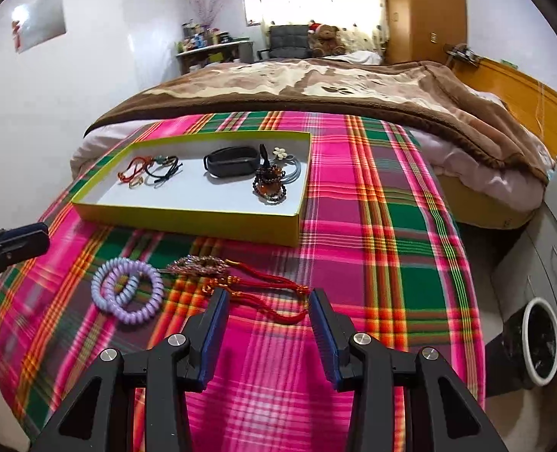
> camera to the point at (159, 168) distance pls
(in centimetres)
29.4
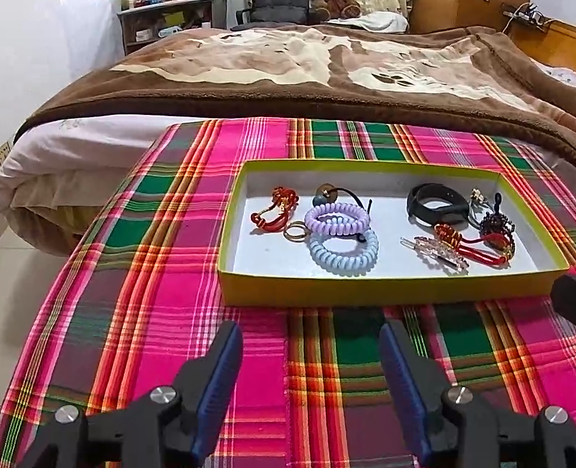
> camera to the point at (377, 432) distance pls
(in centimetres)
16.3
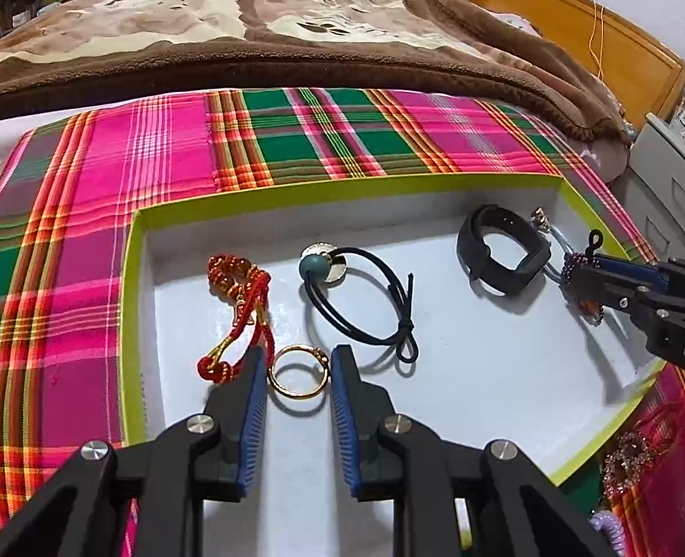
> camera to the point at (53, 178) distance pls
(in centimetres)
17.0
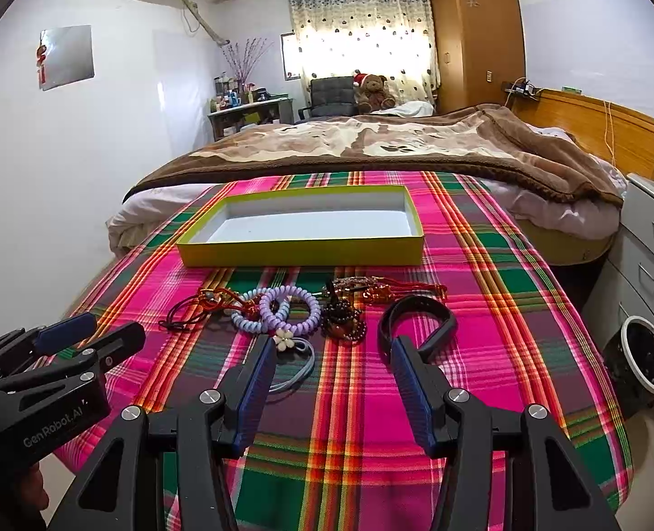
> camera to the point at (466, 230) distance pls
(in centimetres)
32.2
